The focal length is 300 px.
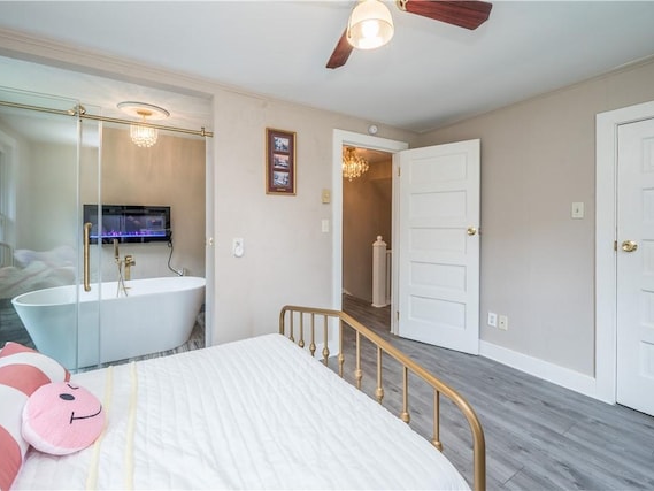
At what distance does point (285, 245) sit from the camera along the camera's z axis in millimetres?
2584

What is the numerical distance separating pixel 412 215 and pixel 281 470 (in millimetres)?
2683

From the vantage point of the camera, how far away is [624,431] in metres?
1.75

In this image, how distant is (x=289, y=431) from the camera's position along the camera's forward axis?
3.06 ft

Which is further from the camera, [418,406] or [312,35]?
[418,406]

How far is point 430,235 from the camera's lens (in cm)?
300

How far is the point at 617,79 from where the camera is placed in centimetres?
199

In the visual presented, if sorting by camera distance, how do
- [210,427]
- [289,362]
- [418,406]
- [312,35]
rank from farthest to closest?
[418,406] → [312,35] → [289,362] → [210,427]

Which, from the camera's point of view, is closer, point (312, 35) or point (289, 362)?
point (289, 362)

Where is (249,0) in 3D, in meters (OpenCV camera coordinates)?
(-0.36, -1.14, 1.43)

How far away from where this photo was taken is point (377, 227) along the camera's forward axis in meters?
5.12

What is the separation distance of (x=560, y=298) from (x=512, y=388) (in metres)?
0.77

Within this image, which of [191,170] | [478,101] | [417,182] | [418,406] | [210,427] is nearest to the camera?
[210,427]

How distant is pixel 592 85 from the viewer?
2103 mm

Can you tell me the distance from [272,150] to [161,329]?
6.26 feet

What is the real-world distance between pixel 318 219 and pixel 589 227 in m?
2.01

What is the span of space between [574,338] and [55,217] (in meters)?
3.94

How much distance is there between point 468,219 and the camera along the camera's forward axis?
2751 millimetres

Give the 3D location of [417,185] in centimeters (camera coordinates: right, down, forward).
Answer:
(92, -60, 305)

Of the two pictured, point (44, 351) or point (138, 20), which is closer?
point (138, 20)

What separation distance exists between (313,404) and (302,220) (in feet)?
5.78

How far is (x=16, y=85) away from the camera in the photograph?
7.74 ft

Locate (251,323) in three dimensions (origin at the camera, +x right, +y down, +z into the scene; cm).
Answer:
(-60, 62, 243)
